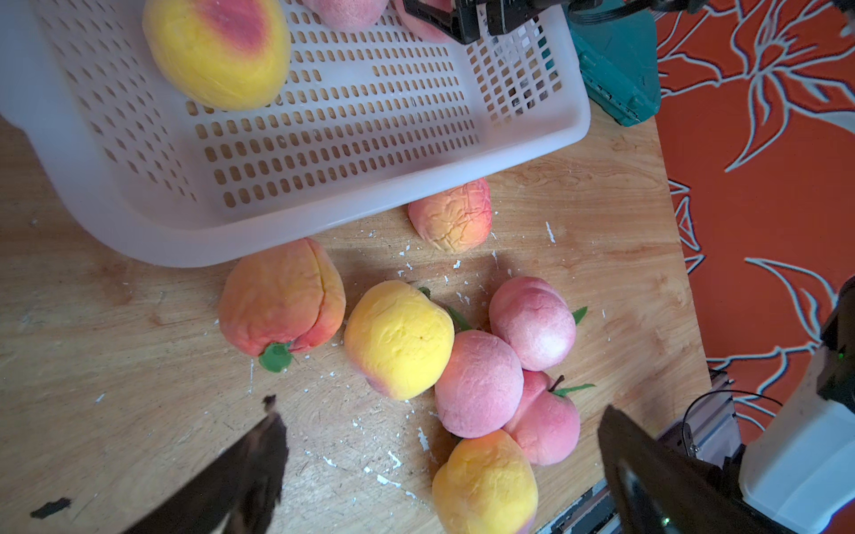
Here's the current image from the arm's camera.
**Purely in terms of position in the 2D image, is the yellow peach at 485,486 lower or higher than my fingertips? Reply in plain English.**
In the 2D image, the yellow peach at 485,486 appears lower than the fingertips.

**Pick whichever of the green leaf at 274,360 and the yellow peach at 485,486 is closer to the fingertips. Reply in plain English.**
Pretty sure it's the green leaf.

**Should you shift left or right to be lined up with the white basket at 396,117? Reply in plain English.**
I'm going with left.

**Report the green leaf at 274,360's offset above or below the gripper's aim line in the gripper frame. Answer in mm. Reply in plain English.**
Move 49 mm down.

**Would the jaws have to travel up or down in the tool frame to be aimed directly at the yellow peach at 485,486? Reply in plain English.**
Go down.

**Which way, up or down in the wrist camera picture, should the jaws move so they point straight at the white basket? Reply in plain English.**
Up, in the image.

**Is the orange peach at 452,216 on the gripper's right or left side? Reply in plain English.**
Right, as far as I can tell.

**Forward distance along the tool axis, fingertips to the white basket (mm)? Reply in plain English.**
Looks like 253 mm.

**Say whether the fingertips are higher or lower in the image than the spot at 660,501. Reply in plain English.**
In the image, the fingertips appear higher than the spot at 660,501.

